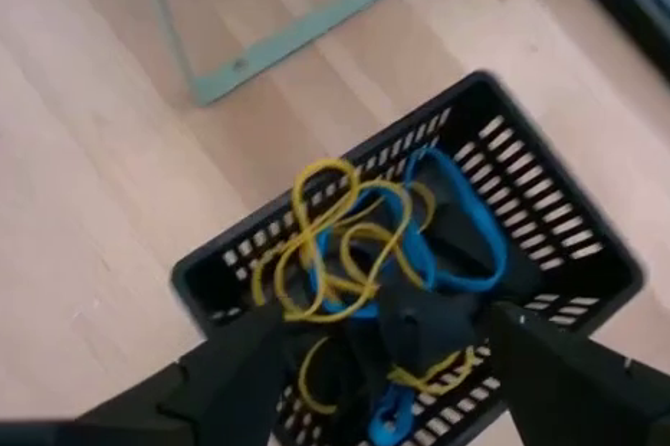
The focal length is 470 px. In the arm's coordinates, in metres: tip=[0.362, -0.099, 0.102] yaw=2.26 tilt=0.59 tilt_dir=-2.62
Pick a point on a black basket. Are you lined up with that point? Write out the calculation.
Black basket: pixel (470, 123)
Going straight down, the gripper lands at: (350, 333)
Error right in the picture ~ 0.054 m
Error up in the picture ~ 0.095 m
Picture right, in the arm's axes = (cos(yaw), sin(yaw)) = (cos(2.26), sin(2.26)) = (-0.636, 0.772)
Picture up, in the arm's axes = (-sin(yaw), cos(yaw)) = (-0.772, -0.636)
Move = error right * picture right + error up * picture up = 0.054 * (-0.636, 0.772) + 0.095 * (-0.772, -0.636) = (-0.108, -0.019) m
New position = tip + move = (0.362, -0.099) + (-0.108, -0.019) = (0.254, -0.118) m
Length of the move = sqrt((-0.108)**2 + (-0.019)**2) = 0.110 m
Lined up (within 0.02 m)? 0.110 >= 0.02, so no
